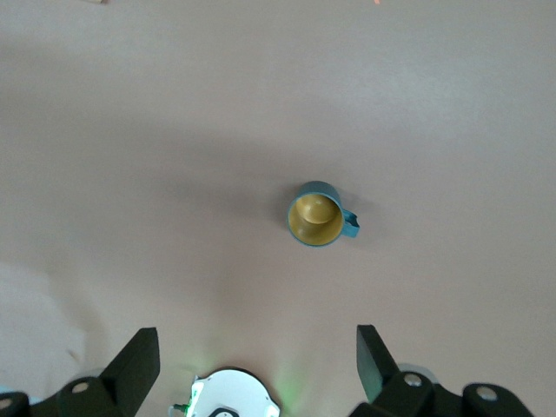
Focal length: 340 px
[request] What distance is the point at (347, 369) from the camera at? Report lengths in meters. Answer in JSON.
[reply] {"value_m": 0.640}
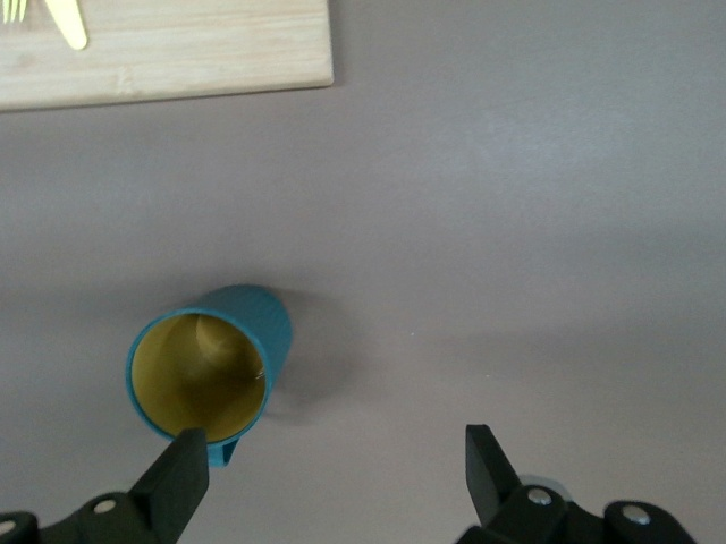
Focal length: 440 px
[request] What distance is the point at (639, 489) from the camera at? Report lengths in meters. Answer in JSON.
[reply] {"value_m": 0.352}
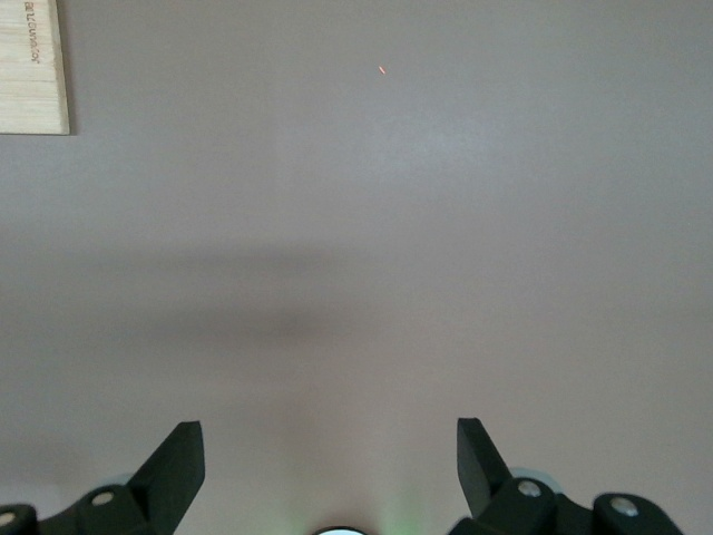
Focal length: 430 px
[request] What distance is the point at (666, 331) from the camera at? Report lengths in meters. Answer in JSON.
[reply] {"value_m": 0.630}
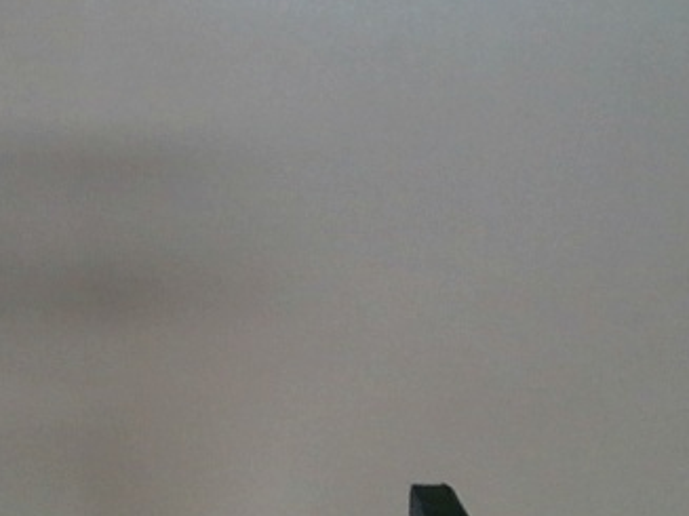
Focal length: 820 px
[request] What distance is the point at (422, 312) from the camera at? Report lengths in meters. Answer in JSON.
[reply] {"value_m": 0.644}
